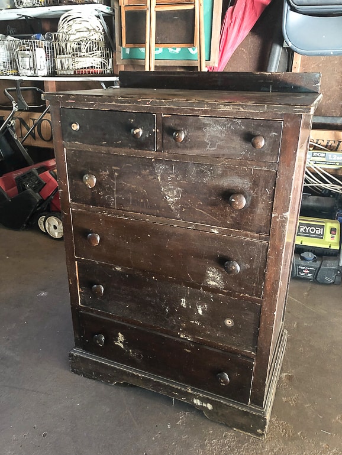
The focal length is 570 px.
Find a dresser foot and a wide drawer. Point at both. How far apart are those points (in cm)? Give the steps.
Dresser foot: pixel (183, 392), depth: about 209.5 cm
Wide drawer: pixel (173, 188), depth: about 186.1 cm
Gap across the image: about 74.1 cm
Depth gap = 209.5 - 186.1 = 23.4 cm
Distance = sqrt(gap across the image^2 + depth gap^2) = sqrt(74.1^2 + 23.4^2) = 77.7 cm
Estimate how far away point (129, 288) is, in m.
2.06
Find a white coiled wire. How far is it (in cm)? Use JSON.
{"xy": [82, 40], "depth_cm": 339.6}
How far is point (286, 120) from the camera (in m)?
1.66
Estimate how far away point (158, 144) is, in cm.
182.1
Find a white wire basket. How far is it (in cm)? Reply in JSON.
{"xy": [81, 54], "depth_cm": 344.8}
